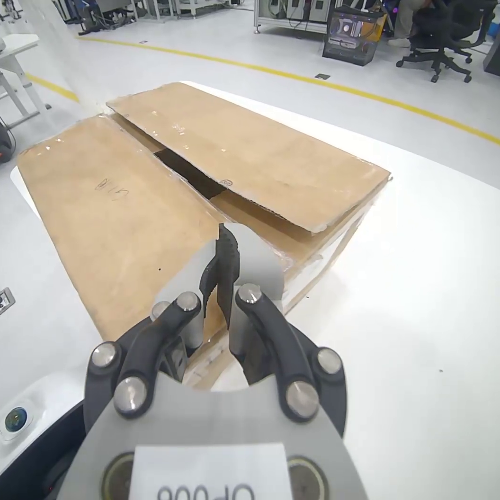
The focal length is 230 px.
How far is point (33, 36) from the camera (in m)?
1.45
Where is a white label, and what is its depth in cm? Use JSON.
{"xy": [241, 471], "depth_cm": 4.4}
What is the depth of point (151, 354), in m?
0.07
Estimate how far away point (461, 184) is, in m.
0.37
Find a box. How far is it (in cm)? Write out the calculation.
Pixel: (132, 190)
Edges: (66, 268), (329, 145)
Size in pixels = sqrt((329 - 66)**2 + (268 - 145)**2) = 290 px
Actual size ~ 23.8 cm
Depth = focal length * actual size / size in pixels = 230 * 23.8 / 290 = 18.9 cm
